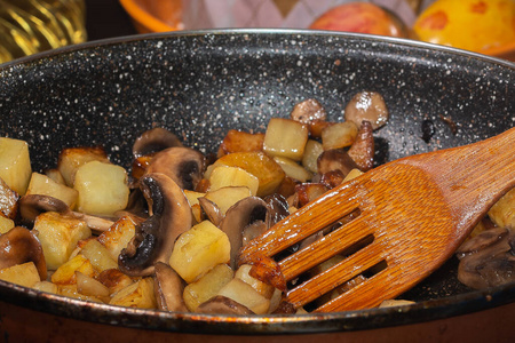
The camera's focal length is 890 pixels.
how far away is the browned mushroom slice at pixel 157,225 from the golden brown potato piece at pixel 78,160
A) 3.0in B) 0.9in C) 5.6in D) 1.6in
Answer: A
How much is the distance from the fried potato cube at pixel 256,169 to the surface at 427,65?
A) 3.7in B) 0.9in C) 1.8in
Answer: A
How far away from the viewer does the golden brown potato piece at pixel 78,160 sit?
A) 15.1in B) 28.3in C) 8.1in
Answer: A
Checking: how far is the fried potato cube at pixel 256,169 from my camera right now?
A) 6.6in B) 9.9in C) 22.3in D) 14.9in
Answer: D
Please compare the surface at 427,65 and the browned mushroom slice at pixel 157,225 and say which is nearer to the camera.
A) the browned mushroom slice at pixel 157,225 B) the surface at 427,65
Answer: A
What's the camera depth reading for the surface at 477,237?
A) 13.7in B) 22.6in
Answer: A
